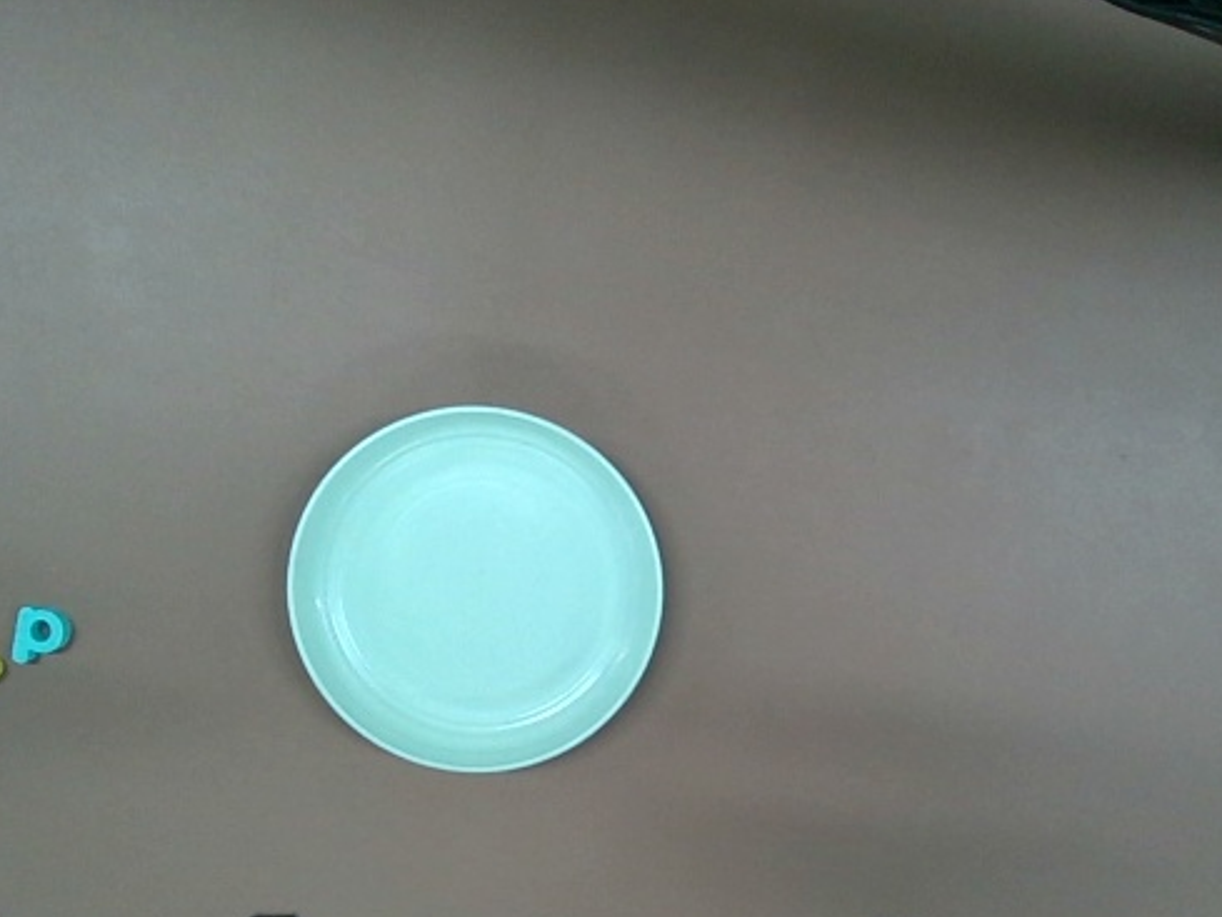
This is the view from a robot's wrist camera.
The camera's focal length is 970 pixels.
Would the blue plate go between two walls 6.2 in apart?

no

